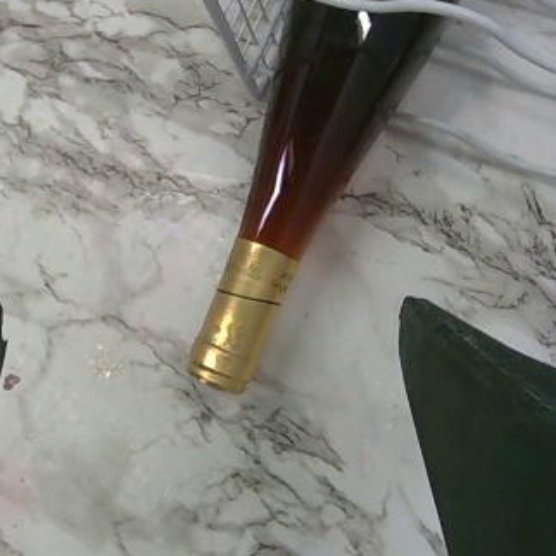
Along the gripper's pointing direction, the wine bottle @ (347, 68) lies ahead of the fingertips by 14.9 cm.
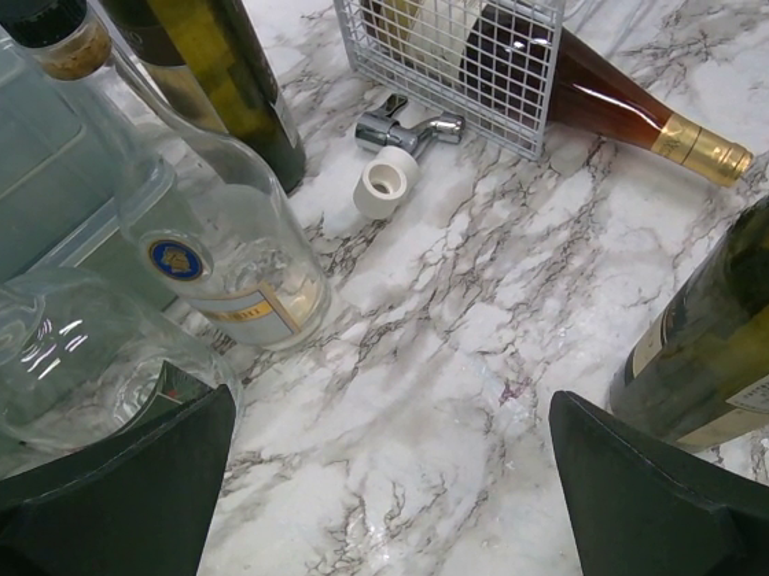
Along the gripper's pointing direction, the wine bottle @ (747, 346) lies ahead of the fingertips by 4.1 cm.
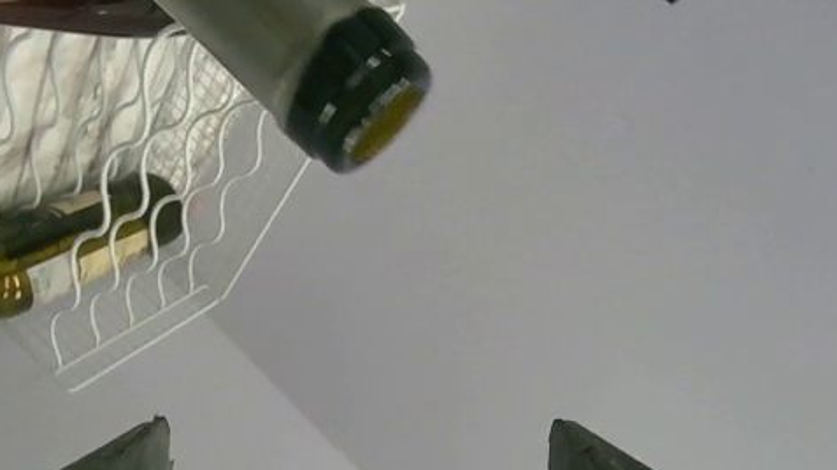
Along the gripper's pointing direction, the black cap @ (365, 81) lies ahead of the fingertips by 3.0 cm.
